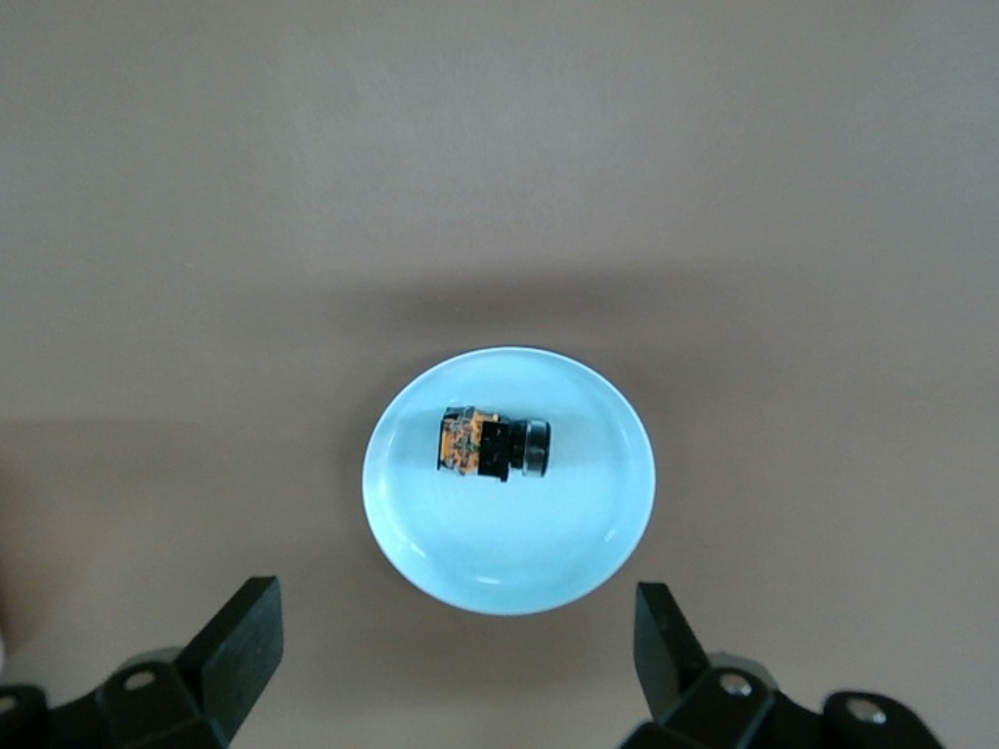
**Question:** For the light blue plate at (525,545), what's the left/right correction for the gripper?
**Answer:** right: 2.8cm

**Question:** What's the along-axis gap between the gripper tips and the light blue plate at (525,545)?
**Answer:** 24.1cm

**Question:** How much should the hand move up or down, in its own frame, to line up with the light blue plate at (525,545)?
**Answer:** down: 8.4cm

